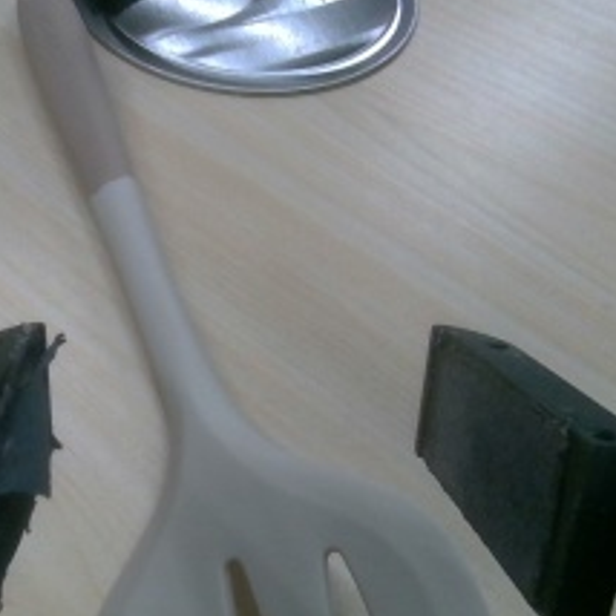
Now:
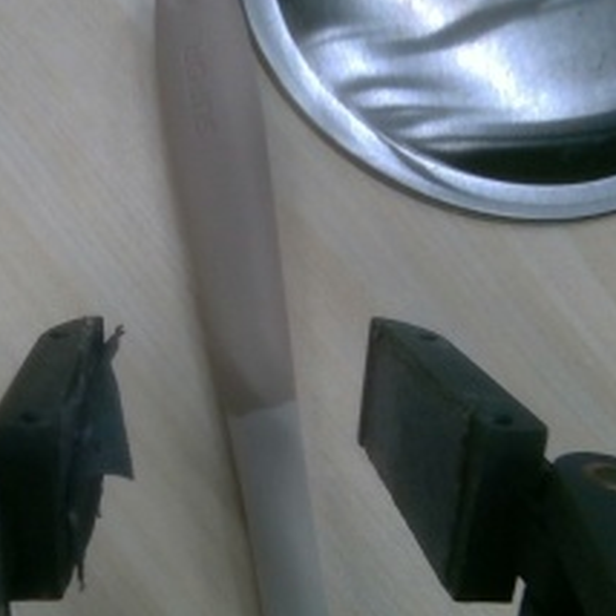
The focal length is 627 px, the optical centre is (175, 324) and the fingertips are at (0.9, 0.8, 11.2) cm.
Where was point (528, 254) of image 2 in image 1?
[296, 112]
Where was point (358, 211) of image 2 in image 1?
[172, 103]
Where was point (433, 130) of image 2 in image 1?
[220, 55]
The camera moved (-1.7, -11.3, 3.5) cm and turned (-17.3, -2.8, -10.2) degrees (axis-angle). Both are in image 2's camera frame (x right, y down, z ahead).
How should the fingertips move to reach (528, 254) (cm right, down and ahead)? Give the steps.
Same point in image 1: (296, 112)
Lens distortion: small
Corrected for the turn = (296, 112) rotated by (17.3, 2.8, 10.2) degrees = (412, -100)
Disparity in y = -100 - 254 = -354 px
Pixels from centre = -100 - 324 = -424 px
Depth = (focal length · move down - pixels from centre · move ahead) / disparity = (627 · (-11.3) - (-424) · 3.5) / (-354) = (-7085.1 - (-1484)) / (-354) = -5601.1 / (-354) = 15.8 cm
Right of the camera = (x - centre x) · depth / focal length = (528 - 175) · 15.8 / 627 = 8.9 cm
Down from the camera = (y - centre y) · depth / focal length = (254 - 324) · 15.8 / 627 = -1.8 cm
From the fingertips = (right, down, depth) - fingertips = (8.9, -1.8, 15.8) - (0.9, 0.8, 11.2) = (8.0, -2.6, 4.6) cm
Between the fingers? no
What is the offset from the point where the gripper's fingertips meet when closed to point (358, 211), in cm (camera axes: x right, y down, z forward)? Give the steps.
Same point in image 1: (172, 103)
Lens distortion: small
Corrected for the turn = (172, 103) rotated by (17.3, 2.8, 10.2) degrees = (270, -137)
Disparity in y = -137 - 211 = -348 px
Pixels from centre = -137 - 324 = -461 px
Depth = (focal length · move down - pixels from centre · move ahead) / disparity = (627 · (-11.3) - (-461) · 3.5) / (-348) = (-7085.1 - (-1613.5)) / (-348) = -5471.6 / (-348) = 15.7 cm
Right of the camera = (x - centre x) · depth / focal length = (358 - 175) · 15.7 / 627 = 4.6 cm
Down from the camera = (y - centre y) · depth / focal length = (211 - 324) · 15.7 / 627 = -2.8 cm
From the fingertips = (right, down, depth) - fingertips = (4.6, -2.8, 15.7) - (0.9, 0.8, 11.2) = (3.7, -3.6, 4.5) cm
Between the fingers? no
